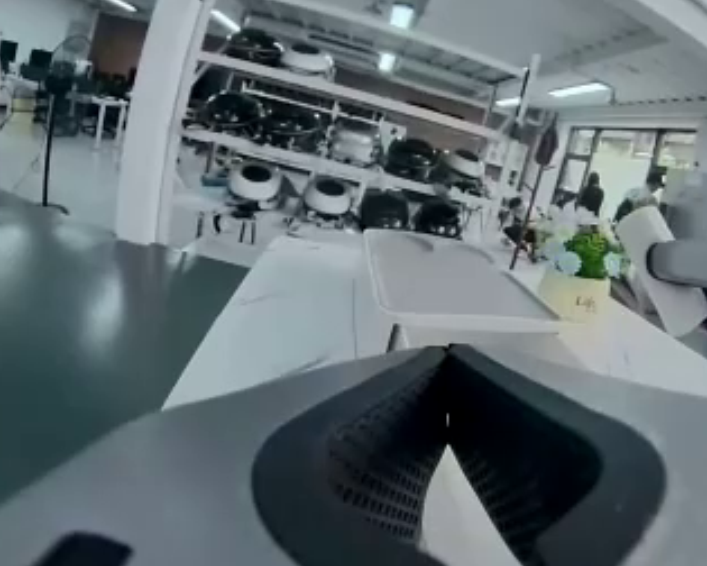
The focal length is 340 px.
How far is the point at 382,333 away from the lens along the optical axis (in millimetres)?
315

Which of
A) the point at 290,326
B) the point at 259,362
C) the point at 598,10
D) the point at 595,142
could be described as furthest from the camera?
the point at 595,142

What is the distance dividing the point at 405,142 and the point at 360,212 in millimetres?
524

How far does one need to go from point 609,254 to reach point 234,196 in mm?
1969

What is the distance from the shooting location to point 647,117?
3.10 metres

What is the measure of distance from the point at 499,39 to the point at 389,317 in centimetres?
413.1

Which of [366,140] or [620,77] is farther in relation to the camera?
[620,77]

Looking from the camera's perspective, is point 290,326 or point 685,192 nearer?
point 290,326

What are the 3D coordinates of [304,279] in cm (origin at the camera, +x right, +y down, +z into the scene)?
(-7.3, -0.4, 52.7)

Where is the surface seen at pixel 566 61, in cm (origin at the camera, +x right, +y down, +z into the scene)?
(235.8, -242.7, 275.6)

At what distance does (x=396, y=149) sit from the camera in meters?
1.93

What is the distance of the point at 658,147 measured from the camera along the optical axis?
3.16m

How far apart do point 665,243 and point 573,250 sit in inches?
13.55

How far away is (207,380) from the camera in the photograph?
0.31 metres

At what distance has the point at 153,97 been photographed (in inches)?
64.27

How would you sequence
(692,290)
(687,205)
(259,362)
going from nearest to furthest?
(692,290) → (259,362) → (687,205)

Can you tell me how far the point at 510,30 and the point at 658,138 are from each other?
2.77 meters

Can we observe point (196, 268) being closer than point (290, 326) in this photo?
No

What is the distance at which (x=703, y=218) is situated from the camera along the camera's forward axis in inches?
96.70

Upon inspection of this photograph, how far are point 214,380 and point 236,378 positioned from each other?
19 mm

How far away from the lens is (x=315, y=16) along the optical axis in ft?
5.70

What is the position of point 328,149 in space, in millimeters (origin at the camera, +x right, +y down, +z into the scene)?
(-170, -771, 1937)

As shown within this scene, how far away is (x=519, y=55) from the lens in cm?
317.9
